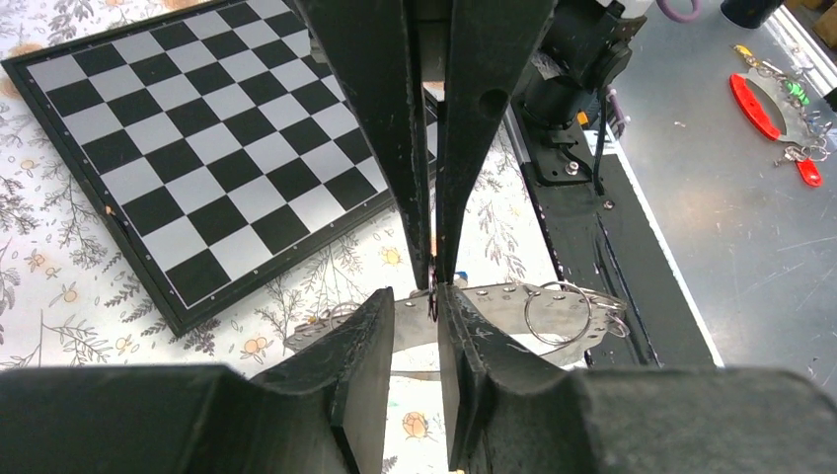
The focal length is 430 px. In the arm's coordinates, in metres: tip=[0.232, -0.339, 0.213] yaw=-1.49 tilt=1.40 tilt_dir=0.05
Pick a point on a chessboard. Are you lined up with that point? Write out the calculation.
Chessboard: pixel (190, 109)
Spot straight below the gripper: (407, 315)
Offset right in the picture ≈ -0.187 m
Offset up in the picture ≈ 0.242 m
Picture right, in the arm's axes = (cos(yaw), sin(yaw)) = (cos(-1.49), sin(-1.49)) = (0.081, -0.997)
Picture up, in the arm's axes = (-sin(yaw), cos(yaw)) = (0.997, 0.081)
Move = offset right × picture right + offset up × picture up = -0.187 × (0.081, -0.997) + 0.242 × (0.997, 0.081) = (0.226, 0.206) m
Target = tip + move = (0.232, -0.339) + (0.226, 0.206) = (0.458, -0.133) m
Distance to move = √(0.226² + 0.206²) = 0.306 m
Lined up (within 0.02 m)? 0.306 ≥ 0.02, so no
